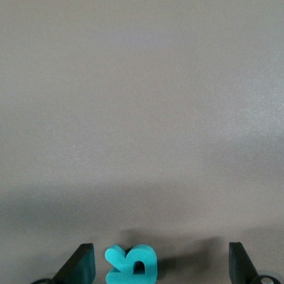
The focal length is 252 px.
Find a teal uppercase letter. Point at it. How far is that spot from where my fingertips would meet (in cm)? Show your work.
Where the fingertips would meet: at (161, 247), depth ~ 16.4 cm
Teal uppercase letter: at (131, 265), depth ~ 16.6 cm
Ahead = object depth - fingertip depth = 16.6 - 16.4 = 0.2 cm
Right of the fingertips ~ -2.0 cm
Down from the fingertips ~ 1.3 cm
Total distance = sqrt(ahead**2 + right**2 + down**2) = sqrt(0.2**2 + (-2.0)**2 + 1.3**2) = 2.4 cm
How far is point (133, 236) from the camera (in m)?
0.175
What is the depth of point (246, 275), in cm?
11.5
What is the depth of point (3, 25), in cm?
18.2
